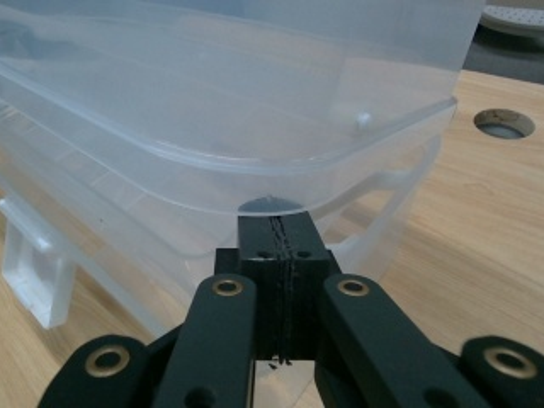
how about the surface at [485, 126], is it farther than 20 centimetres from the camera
yes
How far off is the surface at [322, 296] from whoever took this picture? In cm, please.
7.4 centimetres
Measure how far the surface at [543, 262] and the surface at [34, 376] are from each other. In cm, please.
35.1 centimetres
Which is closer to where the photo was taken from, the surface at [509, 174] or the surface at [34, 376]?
the surface at [34, 376]
